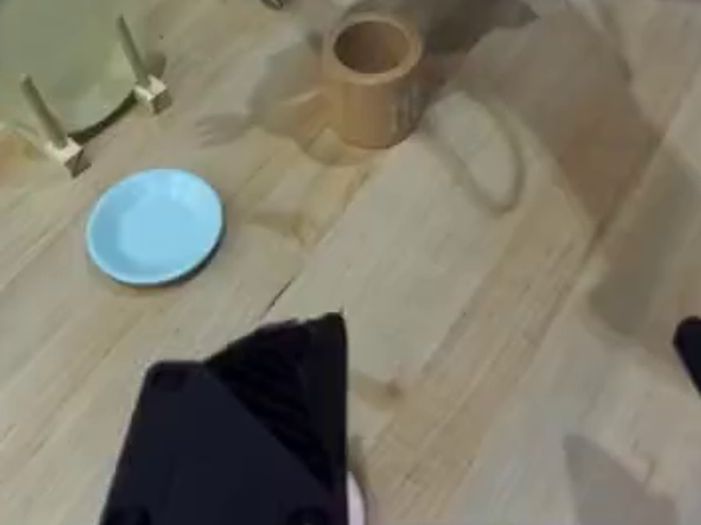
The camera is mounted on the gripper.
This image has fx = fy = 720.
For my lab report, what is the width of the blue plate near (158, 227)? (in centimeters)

8.1 cm.

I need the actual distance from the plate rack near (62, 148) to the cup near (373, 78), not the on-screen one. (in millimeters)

196 mm.

